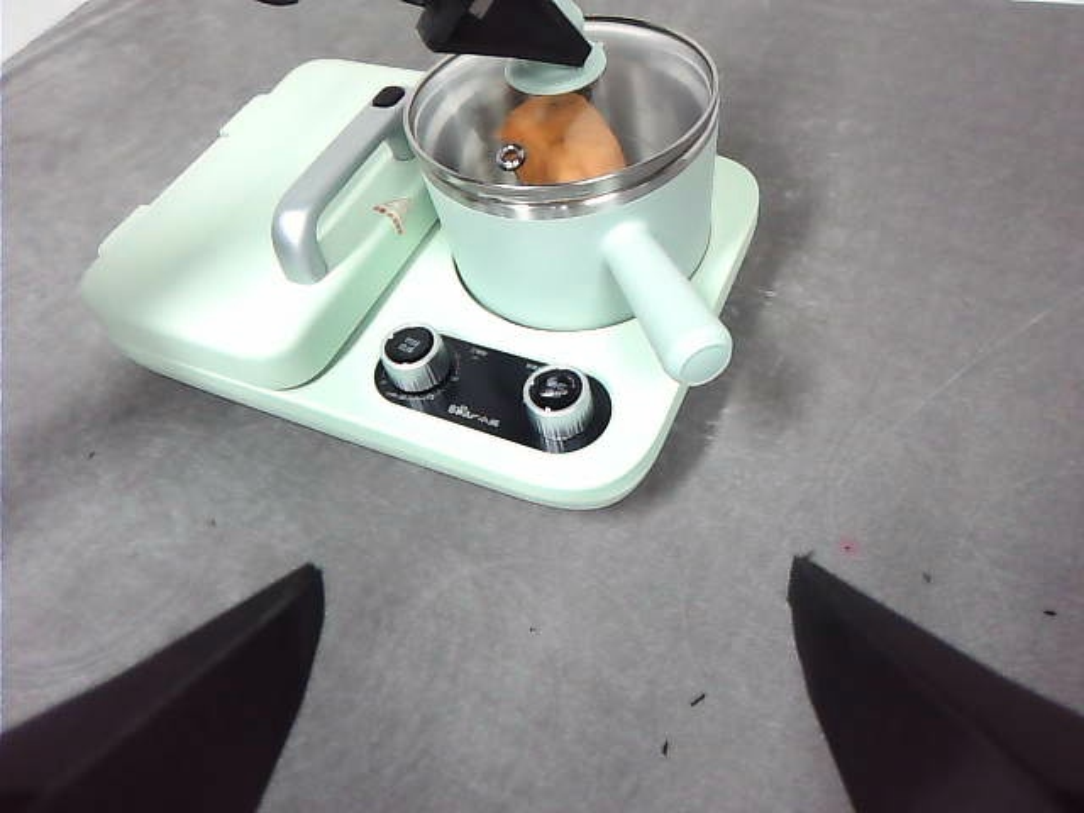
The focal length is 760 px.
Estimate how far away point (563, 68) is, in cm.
37.7
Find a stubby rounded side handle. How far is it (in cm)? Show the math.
Location: (686, 334)
Edge pixels: (639, 319), (691, 284)
Size in pixels = sqrt((691 - 639)**2 + (319 - 284)**2) = 63 px
Real size ~ 2.7 cm
Depth = focal length * real size / size in pixels = 760 * 2.7 / 63 = 32.6 cm
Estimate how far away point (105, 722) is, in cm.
7.7
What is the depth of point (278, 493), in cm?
44.6
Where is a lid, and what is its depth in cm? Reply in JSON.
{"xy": [495, 143], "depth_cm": 41.1}
